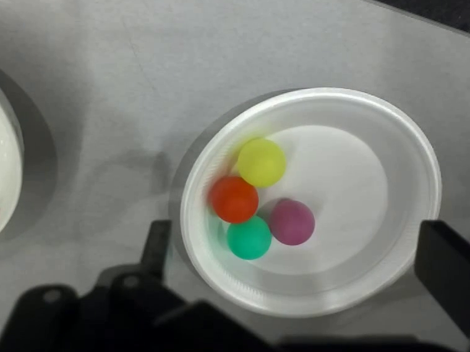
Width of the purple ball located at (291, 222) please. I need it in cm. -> 3.9
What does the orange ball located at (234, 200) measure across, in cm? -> 4.2
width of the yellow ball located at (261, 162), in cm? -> 4.0
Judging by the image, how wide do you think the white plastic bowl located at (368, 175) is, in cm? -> 22.3
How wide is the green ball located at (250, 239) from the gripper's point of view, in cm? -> 3.7
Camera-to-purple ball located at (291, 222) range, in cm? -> 38.5
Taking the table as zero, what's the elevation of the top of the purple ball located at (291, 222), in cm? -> 4.1
